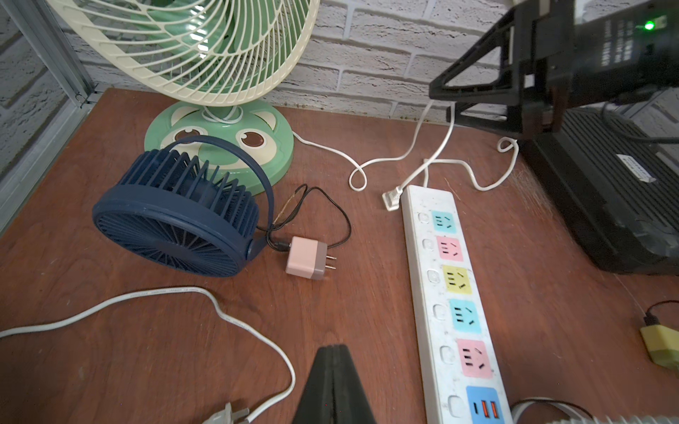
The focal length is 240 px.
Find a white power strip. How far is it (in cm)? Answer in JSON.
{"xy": [465, 396], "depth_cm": 23.1}
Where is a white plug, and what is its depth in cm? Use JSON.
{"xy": [392, 196], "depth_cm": 36.9}
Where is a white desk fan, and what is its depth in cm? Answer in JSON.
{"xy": [210, 52], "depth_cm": 23.5}
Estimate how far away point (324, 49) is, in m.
0.45
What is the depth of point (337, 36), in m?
0.44
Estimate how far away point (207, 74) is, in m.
0.24
